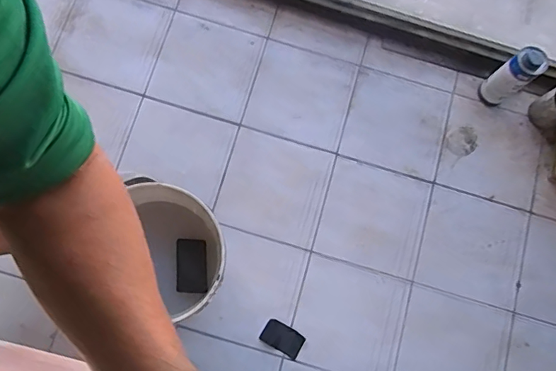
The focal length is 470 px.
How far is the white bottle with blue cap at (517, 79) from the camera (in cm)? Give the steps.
Edges: (481, 100), (544, 52)
Physical size ≈ 23.6 cm
Size in the image = √((544 − 481)² + (100 − 52)²) = 79 px
Distance = focal length × physical size ÷ size in the image = 470 × 23.6 ÷ 79 = 140.4 cm
